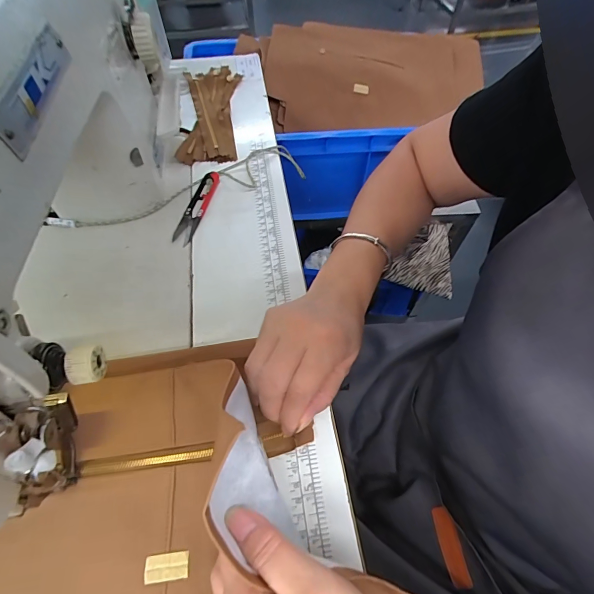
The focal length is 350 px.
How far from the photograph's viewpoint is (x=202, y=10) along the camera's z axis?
82.54 inches

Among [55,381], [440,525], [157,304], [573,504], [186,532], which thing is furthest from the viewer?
[440,525]

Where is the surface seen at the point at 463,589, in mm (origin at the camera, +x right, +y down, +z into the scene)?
(162, 285, 346)

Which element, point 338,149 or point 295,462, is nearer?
point 295,462

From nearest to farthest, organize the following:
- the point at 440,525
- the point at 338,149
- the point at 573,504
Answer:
the point at 573,504
the point at 440,525
the point at 338,149

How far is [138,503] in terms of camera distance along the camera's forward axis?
25.3 centimetres

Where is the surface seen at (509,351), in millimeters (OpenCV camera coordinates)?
(157, 40, 261)

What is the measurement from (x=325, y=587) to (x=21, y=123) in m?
0.27

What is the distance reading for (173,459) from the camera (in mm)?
265

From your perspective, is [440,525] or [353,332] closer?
[353,332]

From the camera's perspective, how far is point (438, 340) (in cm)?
46.4

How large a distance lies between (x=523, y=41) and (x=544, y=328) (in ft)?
8.70

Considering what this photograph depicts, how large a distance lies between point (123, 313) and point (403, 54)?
0.68m

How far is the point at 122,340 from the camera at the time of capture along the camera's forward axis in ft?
1.04

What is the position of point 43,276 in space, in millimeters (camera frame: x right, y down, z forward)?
(-251, -21, 350)

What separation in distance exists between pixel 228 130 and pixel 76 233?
23.1cm

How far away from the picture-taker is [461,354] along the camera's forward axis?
31.5cm

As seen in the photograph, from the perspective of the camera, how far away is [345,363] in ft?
0.89

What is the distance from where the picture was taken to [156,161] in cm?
39.8

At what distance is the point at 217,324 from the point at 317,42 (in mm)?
585

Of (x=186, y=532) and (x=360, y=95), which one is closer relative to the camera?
(x=186, y=532)

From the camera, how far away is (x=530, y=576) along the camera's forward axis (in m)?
0.33

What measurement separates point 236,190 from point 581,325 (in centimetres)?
34.9
